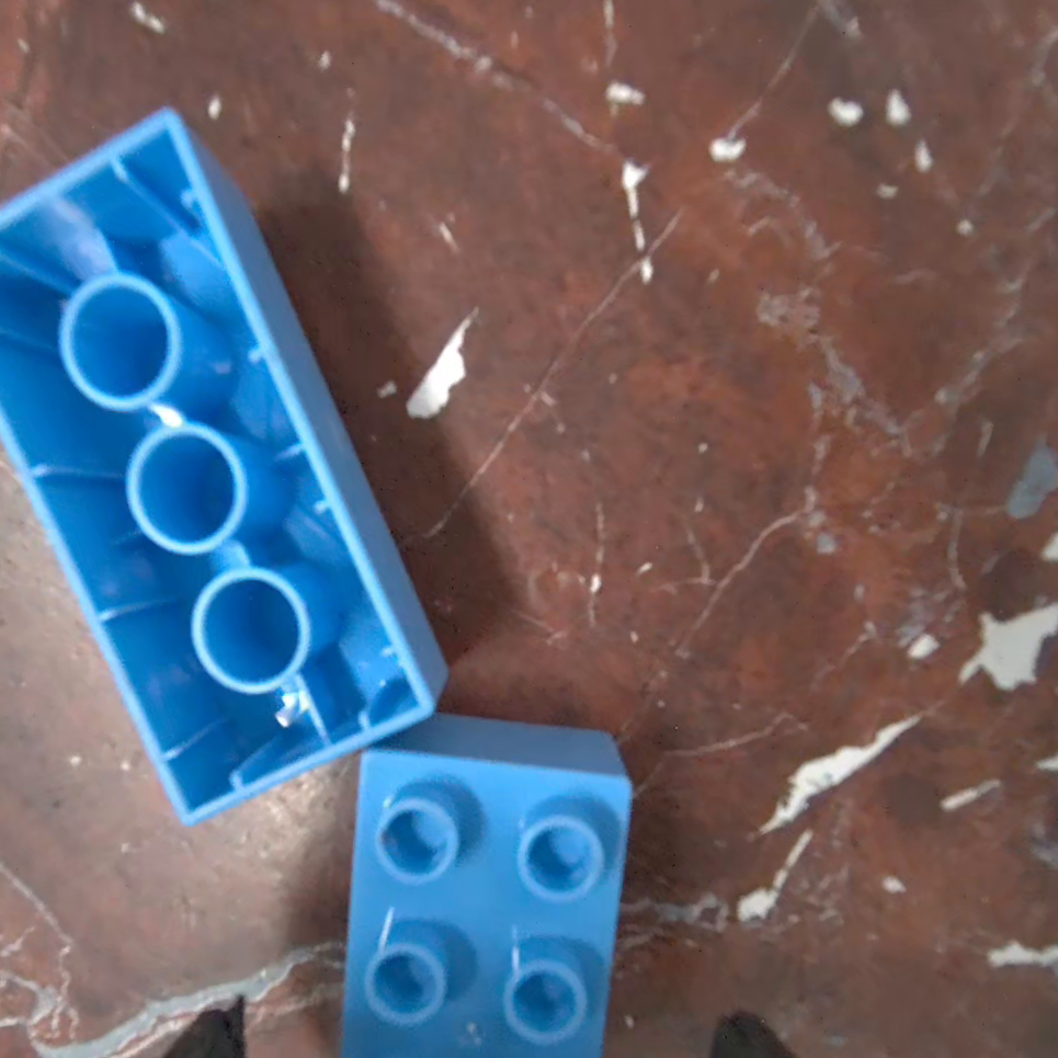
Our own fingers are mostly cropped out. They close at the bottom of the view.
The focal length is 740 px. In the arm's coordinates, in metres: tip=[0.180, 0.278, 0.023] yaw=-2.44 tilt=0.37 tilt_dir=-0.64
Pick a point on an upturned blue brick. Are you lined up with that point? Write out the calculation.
Upturned blue brick: at (183, 462)
Where the gripper would land: (458, 1045)
Error right in the picture ≈ -0.030 m
Error up in the picture ≈ 0.068 m
Picture right, in the arm's axes = (cos(yaw), sin(yaw)) = (cos(-2.44), sin(-2.44)) = (-0.764, -0.645)
Picture up, in the arm's axes = (-sin(yaw), cos(yaw)) = (0.645, -0.764)
Move = error right × picture right + error up × picture up = -0.030 × (-0.764, -0.645) + 0.068 × (0.645, -0.764) = (0.067, -0.033) m
Target = tip + move = (0.180, 0.278) + (0.067, -0.033) = (0.247, 0.245) m
Length of the move = √(0.067² + (-0.033)²) = 0.075 m
Lined up (within 0.02 m)? 0.075 ≥ 0.02, so no
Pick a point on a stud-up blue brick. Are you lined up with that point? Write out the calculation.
Stud-up blue brick: at (482, 869)
Where the gripper would land: (458, 1045)
Error right in the picture ≈ 0.004 m
Error up in the picture ≈ 0.024 m
Picture right, in the arm's axes = (cos(yaw), sin(yaw)) = (cos(-2.44), sin(-2.44)) = (-0.764, -0.645)
Picture up, in the arm's axes = (-sin(yaw), cos(yaw)) = (0.645, -0.764)
Move = error right × picture right + error up × picture up = 0.004 × (-0.764, -0.645) + 0.024 × (0.645, -0.764) = (0.012, -0.021) m
Target = tip + move = (0.180, 0.278) + (0.012, -0.021) = (0.192, 0.257) m
Length of the move = √(0.012² + (-0.021)²) = 0.024 m
Lined up (within 0.02 m)? 0.024 ≥ 0.02, so no
